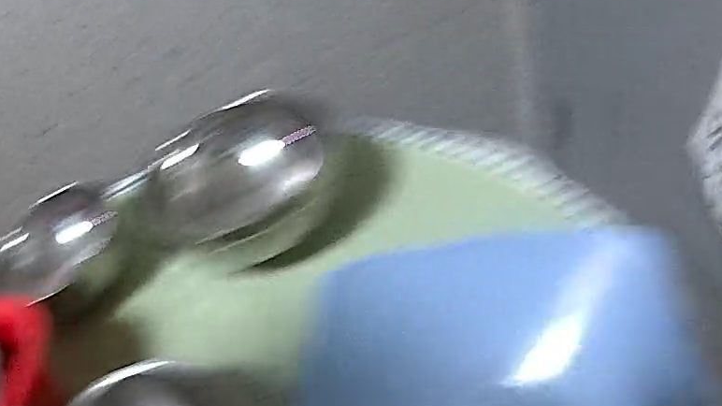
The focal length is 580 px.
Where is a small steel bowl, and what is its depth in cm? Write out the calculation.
Position in the image: (242, 186)
Endpoints: (166, 240), (321, 129)
Size in the image = sqrt((321 - 166)**2 + (240 - 129)**2) = 191 px
True size ~ 12.7 cm
Distance from the camera = focal length * true size / size in the image = 580 * 12.7 / 191 = 38.6 cm
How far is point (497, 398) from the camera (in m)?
0.270
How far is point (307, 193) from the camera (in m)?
0.339
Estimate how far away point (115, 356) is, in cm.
38.0
